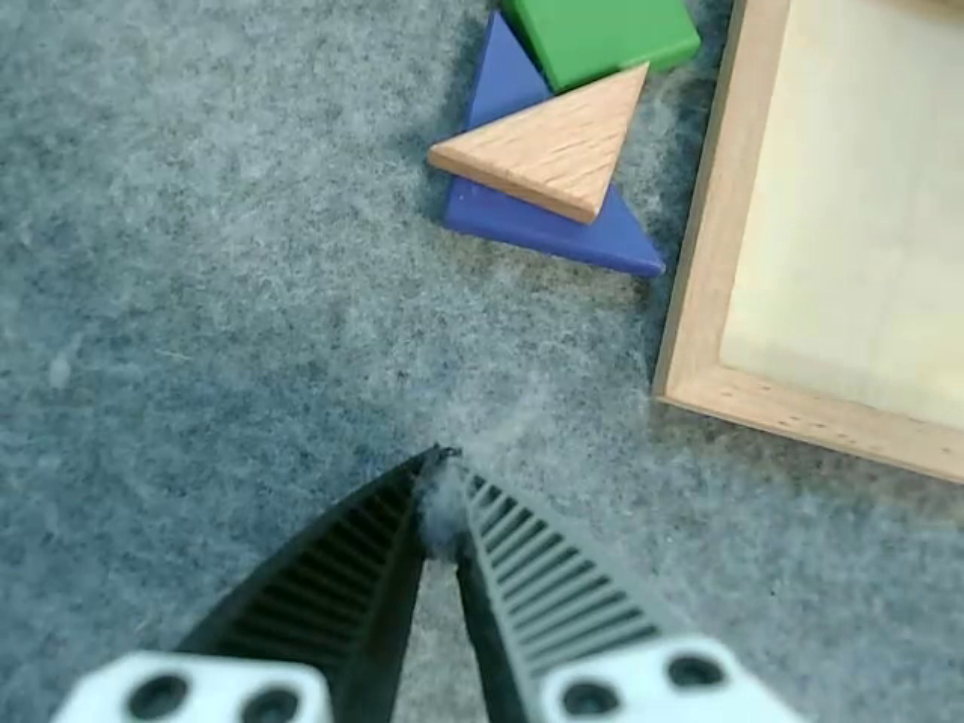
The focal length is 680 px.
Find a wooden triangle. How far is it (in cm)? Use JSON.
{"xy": [550, 154], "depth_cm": 13.2}
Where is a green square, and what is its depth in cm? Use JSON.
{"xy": [583, 41], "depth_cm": 14.5}
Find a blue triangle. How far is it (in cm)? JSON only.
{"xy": [509, 83], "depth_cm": 14.2}
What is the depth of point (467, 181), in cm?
13.6
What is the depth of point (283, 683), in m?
0.071
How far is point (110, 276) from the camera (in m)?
0.138
